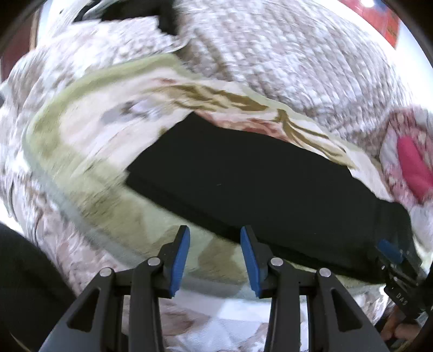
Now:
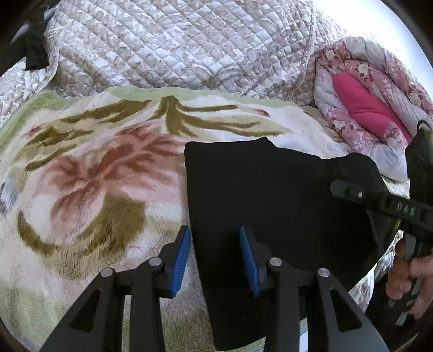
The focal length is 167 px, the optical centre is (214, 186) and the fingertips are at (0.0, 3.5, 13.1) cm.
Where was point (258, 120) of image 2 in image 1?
[341, 153]
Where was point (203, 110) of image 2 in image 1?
[305, 131]
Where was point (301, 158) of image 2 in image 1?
[363, 191]
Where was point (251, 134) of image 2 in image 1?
[335, 161]
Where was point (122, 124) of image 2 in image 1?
[250, 115]
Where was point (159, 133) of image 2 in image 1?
[281, 133]
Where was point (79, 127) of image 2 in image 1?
[217, 99]
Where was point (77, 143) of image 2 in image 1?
[216, 109]
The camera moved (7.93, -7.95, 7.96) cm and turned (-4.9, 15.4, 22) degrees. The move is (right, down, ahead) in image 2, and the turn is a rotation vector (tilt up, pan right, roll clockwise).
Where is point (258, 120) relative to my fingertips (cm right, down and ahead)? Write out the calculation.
Same point in image 1: (341, 153)
Lens distortion: too large to triangulate
Estimated depth ~ 28.8 cm
Right of the camera ~ 8.4 cm
Down from the camera ~ -12.4 cm
Offset = (right, down, depth) - fingertips = (8.4, -12.4, 28.8) - (0.0, 3.5, 13.1) = (8.4, -15.9, 15.7) cm
Between the fingers? no
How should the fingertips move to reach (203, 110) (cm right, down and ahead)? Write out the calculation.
Same point in image 1: (305, 131)
Lens distortion: too large to triangulate
Estimated depth ~ 29.9 cm
Right of the camera ~ -2.1 cm
Down from the camera ~ -14.6 cm
Offset = (right, down, depth) - fingertips = (-2.1, -14.6, 29.9) - (0.0, 3.5, 13.1) = (-2.1, -18.1, 16.8) cm
Between the fingers? no
